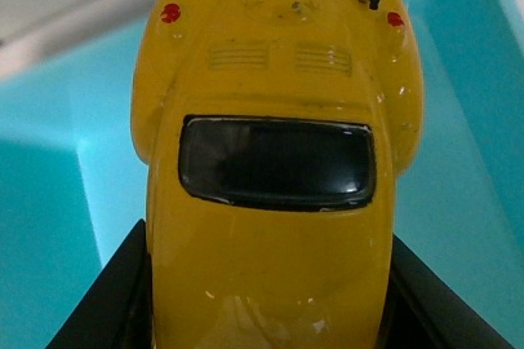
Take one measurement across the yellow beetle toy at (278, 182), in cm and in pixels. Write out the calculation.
Actual size ≈ 3.5 cm
Opposite edges: (149, 182), (394, 182)
Size in pixels = 394 − 149 = 245 px
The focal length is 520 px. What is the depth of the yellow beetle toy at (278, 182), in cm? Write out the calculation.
Distance = focal length × actual size ÷ size in pixels = 520 × 3.5 ÷ 245 = 7.4 cm
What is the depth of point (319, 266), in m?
0.07
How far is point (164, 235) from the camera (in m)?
0.07
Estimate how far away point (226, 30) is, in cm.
7.7
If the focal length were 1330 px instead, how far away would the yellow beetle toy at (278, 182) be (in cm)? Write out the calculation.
Distance = focal length × actual size ÷ size in pixels = 1330 × 3.5 ÷ 245 = 19.0 cm
